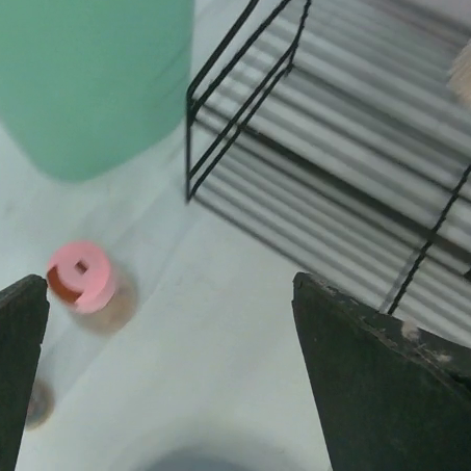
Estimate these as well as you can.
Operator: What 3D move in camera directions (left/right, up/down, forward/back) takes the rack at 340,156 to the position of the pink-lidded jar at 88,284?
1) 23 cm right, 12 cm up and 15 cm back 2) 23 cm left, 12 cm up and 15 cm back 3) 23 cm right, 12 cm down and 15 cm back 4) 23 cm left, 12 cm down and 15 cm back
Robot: 4)
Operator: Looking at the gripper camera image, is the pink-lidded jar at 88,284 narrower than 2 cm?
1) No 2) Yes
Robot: 1)
